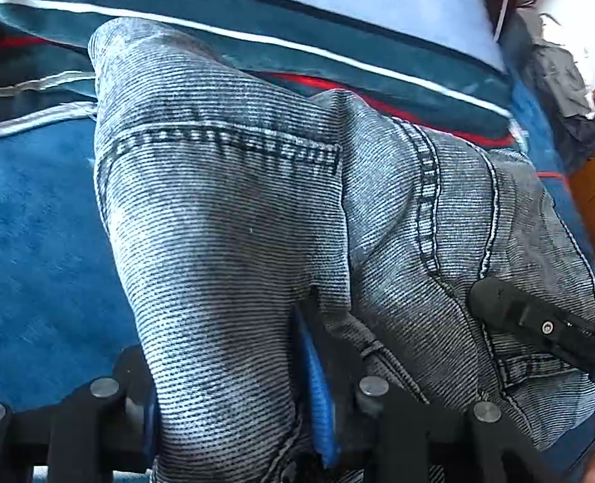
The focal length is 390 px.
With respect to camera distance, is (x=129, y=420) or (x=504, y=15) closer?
(x=129, y=420)

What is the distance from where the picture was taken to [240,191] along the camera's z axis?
110 mm

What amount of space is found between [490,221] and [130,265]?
143 millimetres

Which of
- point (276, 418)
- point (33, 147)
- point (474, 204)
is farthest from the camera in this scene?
point (33, 147)

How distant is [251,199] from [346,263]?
38mm

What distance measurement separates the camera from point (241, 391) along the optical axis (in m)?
0.09

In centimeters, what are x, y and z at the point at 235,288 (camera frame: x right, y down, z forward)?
(-1.6, 1.2, 9.8)

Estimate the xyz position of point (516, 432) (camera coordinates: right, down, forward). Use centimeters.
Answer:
(4.8, 4.1, 6.6)

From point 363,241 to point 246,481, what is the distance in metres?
0.08

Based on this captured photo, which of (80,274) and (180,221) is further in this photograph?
(80,274)

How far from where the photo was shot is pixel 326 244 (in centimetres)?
12.5

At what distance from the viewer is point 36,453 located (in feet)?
0.19

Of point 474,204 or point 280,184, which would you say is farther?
point 474,204

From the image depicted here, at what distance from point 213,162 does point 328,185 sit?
41 millimetres

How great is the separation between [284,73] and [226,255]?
23.1cm

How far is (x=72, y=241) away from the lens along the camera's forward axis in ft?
0.58

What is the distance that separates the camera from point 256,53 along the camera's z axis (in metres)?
0.27

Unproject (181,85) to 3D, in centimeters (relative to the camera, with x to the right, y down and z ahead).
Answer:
(-3.5, -4.8, 10.7)

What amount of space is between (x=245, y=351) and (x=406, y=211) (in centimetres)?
8.1

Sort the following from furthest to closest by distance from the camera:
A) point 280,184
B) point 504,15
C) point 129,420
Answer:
1. point 504,15
2. point 280,184
3. point 129,420

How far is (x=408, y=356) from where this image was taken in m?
0.12

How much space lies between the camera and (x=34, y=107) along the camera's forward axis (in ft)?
0.61

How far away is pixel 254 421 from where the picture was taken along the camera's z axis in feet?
0.28
